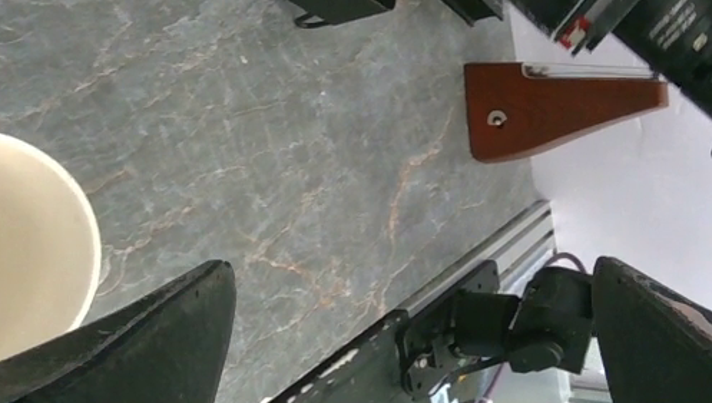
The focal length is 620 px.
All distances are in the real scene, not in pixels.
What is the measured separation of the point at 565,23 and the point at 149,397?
0.310m

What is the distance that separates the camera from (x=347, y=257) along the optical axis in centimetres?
49.7

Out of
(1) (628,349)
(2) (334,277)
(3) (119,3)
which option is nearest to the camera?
(1) (628,349)

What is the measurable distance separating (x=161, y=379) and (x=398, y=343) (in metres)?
0.448

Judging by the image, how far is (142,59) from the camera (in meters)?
0.359

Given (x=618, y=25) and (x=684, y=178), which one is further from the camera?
(x=684, y=178)

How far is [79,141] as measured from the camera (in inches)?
12.95

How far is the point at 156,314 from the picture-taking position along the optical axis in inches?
4.39

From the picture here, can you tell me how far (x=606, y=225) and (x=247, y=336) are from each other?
575 mm

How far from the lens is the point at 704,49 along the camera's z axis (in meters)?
0.319

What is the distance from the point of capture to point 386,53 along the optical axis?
1.796 feet

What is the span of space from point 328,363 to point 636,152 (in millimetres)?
508

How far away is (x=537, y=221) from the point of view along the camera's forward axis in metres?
0.813

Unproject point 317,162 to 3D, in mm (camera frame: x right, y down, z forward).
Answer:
(-28, -29, 471)

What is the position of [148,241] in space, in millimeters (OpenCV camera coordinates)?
(-115, 22, 359)

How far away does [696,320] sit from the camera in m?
0.097

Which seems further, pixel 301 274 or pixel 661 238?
pixel 661 238

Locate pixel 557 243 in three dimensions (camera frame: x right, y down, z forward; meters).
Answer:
(0.289, 0.059, 0.862)

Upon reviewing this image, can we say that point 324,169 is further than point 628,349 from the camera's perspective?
Yes

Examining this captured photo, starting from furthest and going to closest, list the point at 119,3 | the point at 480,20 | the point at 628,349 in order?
1. the point at 480,20
2. the point at 119,3
3. the point at 628,349

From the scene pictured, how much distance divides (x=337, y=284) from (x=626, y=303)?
1.230 ft

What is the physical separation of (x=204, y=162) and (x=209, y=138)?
0.016 meters

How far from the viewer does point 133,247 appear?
0.351 m
